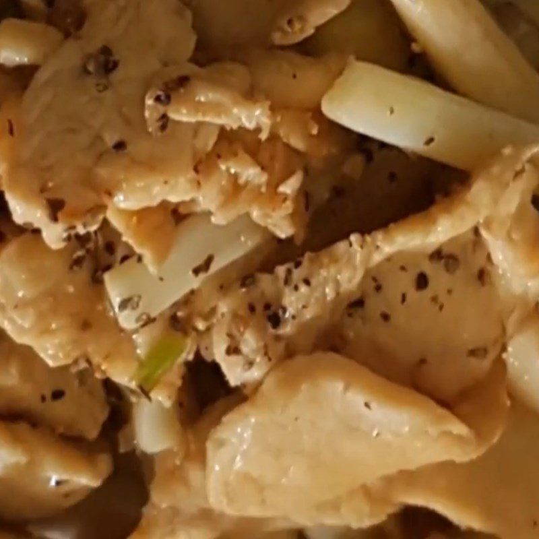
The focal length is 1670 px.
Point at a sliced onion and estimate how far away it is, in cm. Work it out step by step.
Location: (180, 267)
Edges: (114, 307), (252, 222)
Size in pixels = √((252 - 114)² + (307 - 222)²) = 162 px
Physical size ≈ 2.3 cm
Depth = focal length · physical size / size in pixels = 1670 · 2.3 / 162 = 23.7 cm
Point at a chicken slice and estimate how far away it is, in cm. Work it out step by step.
Location: (339, 283)
Edges: (213, 353), (525, 191)
Size in pixels = √((525 - 213)² + (353 - 191)²) = 352 px
Physical size ≈ 5.0 cm
Depth = focal length · physical size / size in pixels = 1670 · 5.0 / 352 = 23.7 cm
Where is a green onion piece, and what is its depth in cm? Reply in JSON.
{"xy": [160, 360], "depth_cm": 24.1}
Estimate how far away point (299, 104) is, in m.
0.229
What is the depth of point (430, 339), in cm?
23.7
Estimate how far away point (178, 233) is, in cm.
23.1
